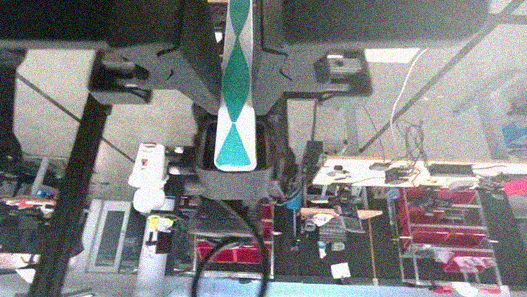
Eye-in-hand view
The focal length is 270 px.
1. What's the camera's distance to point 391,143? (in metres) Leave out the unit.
3.41
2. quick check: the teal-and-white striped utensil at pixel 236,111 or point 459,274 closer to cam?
teal-and-white striped utensil at pixel 236,111
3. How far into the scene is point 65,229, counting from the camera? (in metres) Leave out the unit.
0.44
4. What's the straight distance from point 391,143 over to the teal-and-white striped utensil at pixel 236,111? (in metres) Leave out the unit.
3.72
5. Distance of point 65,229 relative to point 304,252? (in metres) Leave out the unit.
4.52
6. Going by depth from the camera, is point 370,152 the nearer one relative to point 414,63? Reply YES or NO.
NO
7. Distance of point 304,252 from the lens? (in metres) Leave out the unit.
4.51
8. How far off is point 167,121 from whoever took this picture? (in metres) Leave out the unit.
3.16
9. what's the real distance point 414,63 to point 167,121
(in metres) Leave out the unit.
2.59
